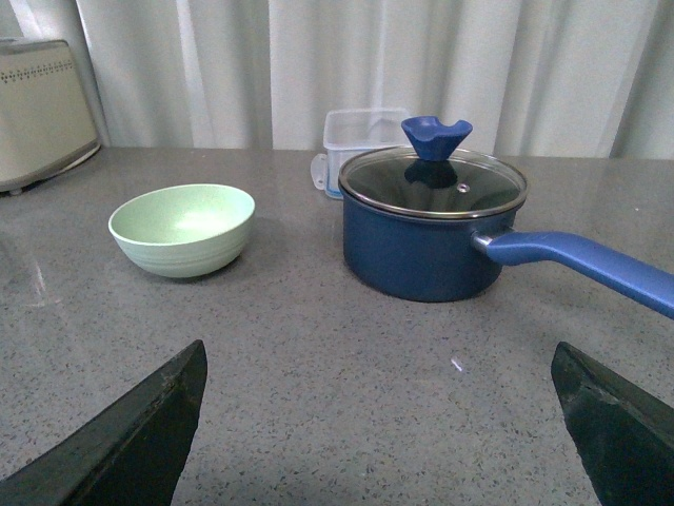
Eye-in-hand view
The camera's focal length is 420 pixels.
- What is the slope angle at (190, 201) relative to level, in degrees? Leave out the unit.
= 70
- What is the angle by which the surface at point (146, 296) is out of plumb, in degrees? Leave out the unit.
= 90
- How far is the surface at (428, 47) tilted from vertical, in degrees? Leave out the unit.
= 2
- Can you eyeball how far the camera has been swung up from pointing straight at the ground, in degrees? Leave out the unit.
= 60
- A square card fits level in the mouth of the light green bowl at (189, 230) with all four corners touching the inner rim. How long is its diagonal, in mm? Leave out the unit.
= 120
